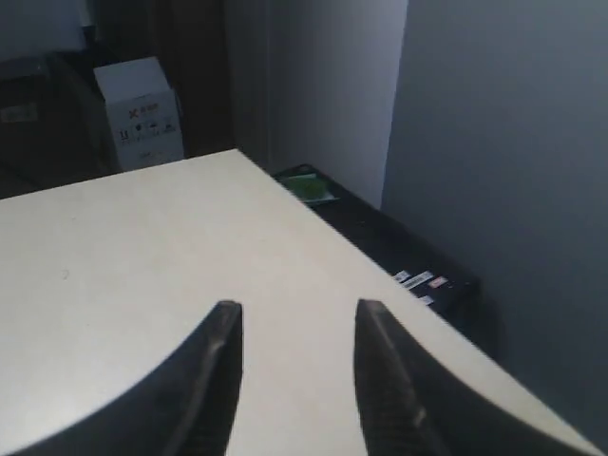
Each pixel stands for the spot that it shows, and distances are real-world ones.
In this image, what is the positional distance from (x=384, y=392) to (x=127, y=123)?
1.437 meters

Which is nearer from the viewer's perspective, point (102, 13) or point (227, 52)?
point (227, 52)

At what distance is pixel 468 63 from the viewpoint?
74.9 cm

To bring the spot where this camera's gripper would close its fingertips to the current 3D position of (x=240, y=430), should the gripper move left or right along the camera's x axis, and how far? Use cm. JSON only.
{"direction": "left", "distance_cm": 4.9}

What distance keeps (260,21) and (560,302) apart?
1111mm

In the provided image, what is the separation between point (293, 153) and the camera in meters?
1.445

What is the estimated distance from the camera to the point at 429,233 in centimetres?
93.8

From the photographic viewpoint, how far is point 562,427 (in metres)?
0.388

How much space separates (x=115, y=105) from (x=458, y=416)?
1434mm

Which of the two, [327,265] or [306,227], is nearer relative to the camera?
[327,265]

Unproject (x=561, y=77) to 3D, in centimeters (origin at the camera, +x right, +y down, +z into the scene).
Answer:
(34.1, -17.2, 62.4)

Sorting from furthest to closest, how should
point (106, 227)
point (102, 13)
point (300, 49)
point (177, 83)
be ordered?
point (102, 13)
point (177, 83)
point (300, 49)
point (106, 227)

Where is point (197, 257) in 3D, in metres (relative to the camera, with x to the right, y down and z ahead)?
(-0.127, 0.060, 0.562)

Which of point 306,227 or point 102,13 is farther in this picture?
point 102,13

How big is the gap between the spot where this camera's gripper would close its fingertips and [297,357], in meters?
0.336

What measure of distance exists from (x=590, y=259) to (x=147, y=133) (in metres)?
1.216

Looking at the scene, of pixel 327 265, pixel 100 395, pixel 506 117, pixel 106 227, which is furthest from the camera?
pixel 506 117

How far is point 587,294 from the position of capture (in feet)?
2.190

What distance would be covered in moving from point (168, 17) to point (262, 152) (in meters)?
0.519

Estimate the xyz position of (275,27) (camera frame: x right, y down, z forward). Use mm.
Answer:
(-77, -511, 1329)

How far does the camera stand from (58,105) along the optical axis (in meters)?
1.578

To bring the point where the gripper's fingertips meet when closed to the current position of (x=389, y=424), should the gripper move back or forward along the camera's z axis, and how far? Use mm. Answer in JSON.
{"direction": "back", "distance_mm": 35}

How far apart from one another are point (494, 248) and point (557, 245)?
0.384 ft

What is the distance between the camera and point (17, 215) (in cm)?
63.5

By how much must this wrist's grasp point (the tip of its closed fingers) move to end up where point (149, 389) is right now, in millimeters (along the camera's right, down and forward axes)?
(-24, -3, -44)

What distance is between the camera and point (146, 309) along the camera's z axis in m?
0.487

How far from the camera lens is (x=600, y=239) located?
63.2cm
